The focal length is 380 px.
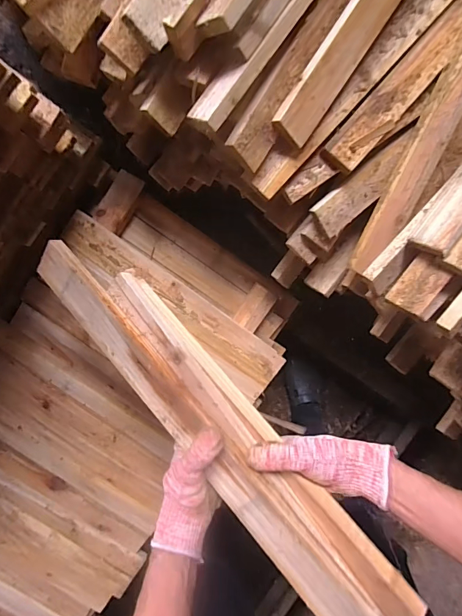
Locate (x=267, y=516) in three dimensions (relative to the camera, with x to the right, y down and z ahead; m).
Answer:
(0.038, 0.220, 0.400)

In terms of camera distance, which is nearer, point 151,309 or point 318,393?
point 151,309

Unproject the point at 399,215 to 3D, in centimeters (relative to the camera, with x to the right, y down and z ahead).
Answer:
(24.8, -13.5, 57.4)

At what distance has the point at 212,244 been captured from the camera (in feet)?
2.694

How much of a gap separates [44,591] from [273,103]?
3.334 ft

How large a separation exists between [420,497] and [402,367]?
480mm

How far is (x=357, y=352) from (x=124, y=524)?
0.670 m

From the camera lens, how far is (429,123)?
56.0 cm

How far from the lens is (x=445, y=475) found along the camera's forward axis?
1.096 meters

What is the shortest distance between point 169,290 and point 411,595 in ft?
1.853

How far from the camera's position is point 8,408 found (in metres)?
0.747

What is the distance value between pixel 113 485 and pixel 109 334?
475 mm

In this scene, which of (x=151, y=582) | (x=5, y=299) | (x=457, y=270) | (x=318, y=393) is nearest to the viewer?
(x=151, y=582)

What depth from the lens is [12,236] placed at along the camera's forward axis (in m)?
0.640

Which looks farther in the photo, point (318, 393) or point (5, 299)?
point (318, 393)

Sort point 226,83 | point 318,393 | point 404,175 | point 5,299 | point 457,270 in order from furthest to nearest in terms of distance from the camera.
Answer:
1. point 318,393
2. point 5,299
3. point 404,175
4. point 457,270
5. point 226,83

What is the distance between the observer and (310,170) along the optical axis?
1.856ft

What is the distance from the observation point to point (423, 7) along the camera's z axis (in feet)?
1.792

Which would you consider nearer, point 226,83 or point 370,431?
point 226,83

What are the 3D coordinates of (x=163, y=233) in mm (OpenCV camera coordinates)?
(-145, -159, 812)

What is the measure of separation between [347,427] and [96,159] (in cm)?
89.7

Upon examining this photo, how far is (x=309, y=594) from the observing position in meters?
0.391

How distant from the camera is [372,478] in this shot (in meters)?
0.390
